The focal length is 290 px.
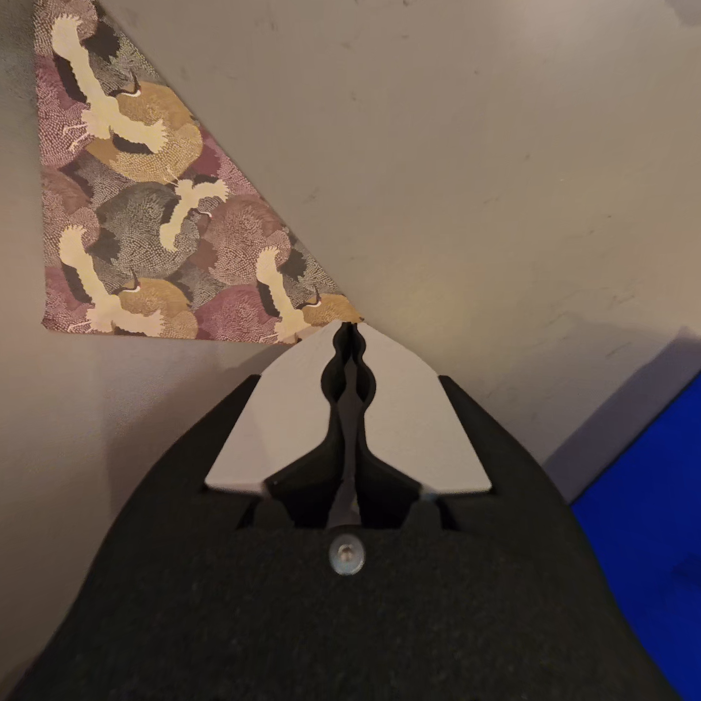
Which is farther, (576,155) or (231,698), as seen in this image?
(576,155)

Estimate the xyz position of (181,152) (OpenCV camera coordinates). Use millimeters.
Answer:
(-75, -87, 130)

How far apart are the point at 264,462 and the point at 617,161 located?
0.23 meters

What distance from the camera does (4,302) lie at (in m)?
0.12

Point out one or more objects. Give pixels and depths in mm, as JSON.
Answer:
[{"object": "grey table", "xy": [455, 152], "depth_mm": 146}, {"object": "paper", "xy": [152, 212], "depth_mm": 130}]

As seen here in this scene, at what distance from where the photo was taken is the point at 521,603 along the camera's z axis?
4.4 cm

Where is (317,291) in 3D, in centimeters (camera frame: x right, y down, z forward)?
(-1.6, -2.8, 14.3)

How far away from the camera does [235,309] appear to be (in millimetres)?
138

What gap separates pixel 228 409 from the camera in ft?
0.27

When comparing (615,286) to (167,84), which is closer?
(167,84)

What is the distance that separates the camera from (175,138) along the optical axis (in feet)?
0.42

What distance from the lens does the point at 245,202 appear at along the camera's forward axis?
13.5 cm

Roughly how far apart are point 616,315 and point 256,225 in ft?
0.65

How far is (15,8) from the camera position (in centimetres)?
11.7

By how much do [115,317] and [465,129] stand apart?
7.42 inches

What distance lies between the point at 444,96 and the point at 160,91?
0.13 m

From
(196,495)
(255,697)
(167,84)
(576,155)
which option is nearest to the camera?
(255,697)

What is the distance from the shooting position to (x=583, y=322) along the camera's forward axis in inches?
6.43
